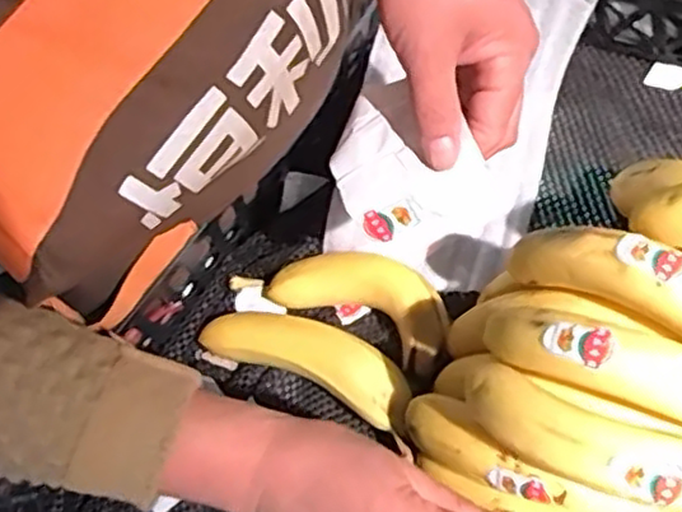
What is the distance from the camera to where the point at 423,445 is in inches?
17.72

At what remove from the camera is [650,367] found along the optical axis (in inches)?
13.72

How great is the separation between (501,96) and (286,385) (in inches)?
11.45

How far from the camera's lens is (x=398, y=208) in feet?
1.300

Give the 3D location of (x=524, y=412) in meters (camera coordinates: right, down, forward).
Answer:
(0.086, 0.073, 0.364)

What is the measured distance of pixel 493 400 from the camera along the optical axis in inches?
14.87

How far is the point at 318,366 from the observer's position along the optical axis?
0.532 metres

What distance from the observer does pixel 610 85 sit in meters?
0.606

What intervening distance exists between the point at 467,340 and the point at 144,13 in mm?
341

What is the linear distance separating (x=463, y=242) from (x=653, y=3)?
210 mm

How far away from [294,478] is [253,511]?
0.115 ft

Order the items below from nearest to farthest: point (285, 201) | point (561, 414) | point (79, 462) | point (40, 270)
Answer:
1. point (40, 270)
2. point (561, 414)
3. point (79, 462)
4. point (285, 201)

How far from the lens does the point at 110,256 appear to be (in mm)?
266

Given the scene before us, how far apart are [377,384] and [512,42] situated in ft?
0.782

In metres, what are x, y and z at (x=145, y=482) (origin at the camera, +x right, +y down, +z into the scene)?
(-0.100, 0.115, 0.391)

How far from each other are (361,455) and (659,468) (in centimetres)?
14.1

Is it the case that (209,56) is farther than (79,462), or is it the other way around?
(79,462)

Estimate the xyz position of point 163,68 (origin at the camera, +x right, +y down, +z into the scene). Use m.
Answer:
(-0.056, -0.060, 0.244)

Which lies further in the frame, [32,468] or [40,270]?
[32,468]

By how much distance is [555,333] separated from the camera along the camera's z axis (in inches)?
14.53

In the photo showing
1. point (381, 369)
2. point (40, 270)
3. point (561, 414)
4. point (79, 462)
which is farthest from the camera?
point (381, 369)

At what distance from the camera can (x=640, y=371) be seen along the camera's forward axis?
349 mm

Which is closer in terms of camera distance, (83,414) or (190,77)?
(190,77)
